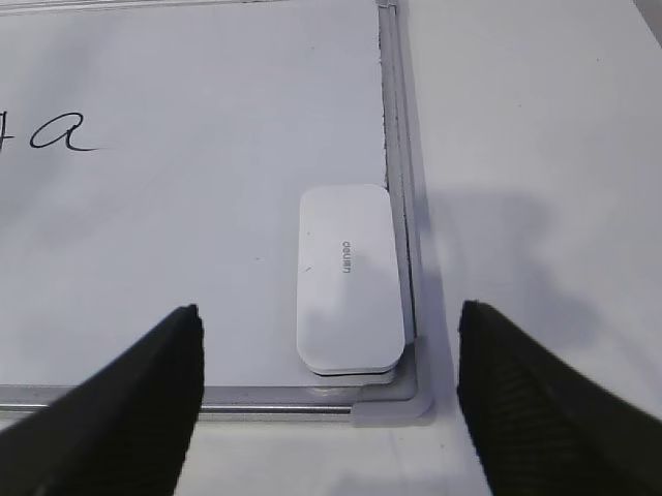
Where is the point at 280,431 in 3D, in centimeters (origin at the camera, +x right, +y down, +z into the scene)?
(-3.0, 11.6, 29.1)

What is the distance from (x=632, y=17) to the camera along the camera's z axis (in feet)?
1.636

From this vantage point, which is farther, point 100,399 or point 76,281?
point 76,281

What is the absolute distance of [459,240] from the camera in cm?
36.0

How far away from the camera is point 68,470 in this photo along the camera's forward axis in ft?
0.201

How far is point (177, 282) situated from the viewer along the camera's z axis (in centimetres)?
34.6

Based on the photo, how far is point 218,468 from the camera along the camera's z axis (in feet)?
0.923

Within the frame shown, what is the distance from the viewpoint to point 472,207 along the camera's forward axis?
1.234 ft

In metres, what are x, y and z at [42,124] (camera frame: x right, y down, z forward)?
(-0.255, -0.092, 0.449)

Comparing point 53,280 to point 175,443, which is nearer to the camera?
point 175,443

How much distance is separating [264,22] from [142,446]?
50.3cm

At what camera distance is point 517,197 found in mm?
379

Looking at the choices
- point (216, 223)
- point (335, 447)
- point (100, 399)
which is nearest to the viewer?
point (100, 399)

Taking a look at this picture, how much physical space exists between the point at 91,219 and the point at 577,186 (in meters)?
0.365

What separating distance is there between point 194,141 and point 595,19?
1.316ft

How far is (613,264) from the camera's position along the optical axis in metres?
0.342

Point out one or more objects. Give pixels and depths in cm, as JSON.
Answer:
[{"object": "blackboard", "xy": [208, 207], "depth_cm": 38.3}, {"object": "eraser", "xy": [347, 277], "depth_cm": 31.3}]

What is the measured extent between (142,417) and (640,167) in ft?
1.346
